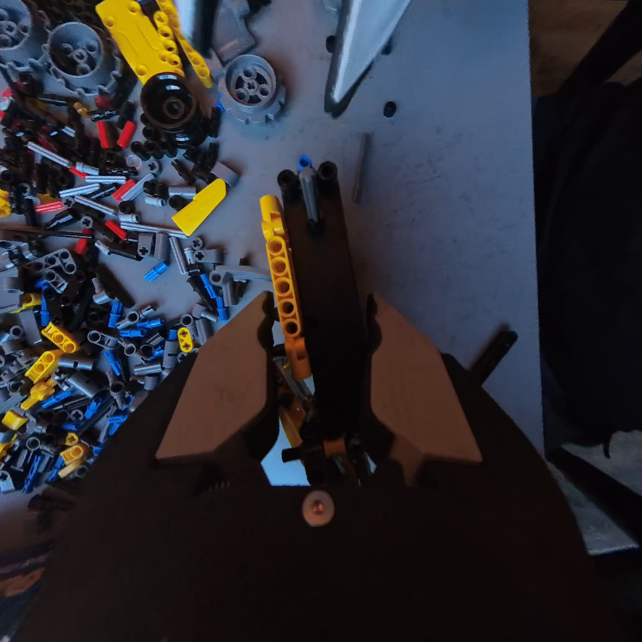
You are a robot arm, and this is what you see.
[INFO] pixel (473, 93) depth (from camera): 7.0 inches
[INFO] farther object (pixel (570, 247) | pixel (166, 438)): pixel (570, 247)
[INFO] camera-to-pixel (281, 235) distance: 4.3 inches
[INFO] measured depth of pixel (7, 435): 6.2 inches
